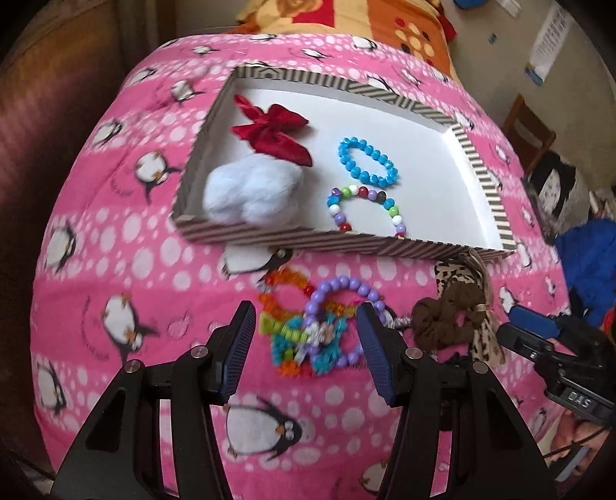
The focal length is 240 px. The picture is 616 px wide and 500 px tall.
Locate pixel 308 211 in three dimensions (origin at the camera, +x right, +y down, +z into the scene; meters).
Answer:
(0.003, -0.033, 0.190)

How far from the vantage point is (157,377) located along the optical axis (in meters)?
0.07

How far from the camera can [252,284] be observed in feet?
0.53

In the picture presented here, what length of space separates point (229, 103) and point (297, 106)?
8.1 centimetres

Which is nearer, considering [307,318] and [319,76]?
[307,318]

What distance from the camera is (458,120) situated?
33.1cm

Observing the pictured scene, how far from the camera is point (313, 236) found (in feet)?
0.50

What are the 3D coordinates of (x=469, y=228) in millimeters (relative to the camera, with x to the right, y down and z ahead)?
(194, -28, 230)

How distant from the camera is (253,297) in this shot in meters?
0.16

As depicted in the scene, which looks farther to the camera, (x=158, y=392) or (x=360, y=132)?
(x=360, y=132)

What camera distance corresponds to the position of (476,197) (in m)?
0.25

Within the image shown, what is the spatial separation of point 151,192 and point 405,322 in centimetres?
23.5

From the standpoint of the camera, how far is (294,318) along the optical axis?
0.488 ft

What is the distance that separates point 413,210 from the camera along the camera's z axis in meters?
0.22

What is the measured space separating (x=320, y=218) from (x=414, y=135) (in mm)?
209

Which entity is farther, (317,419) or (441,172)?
(441,172)

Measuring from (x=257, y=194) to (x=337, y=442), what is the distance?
172 mm
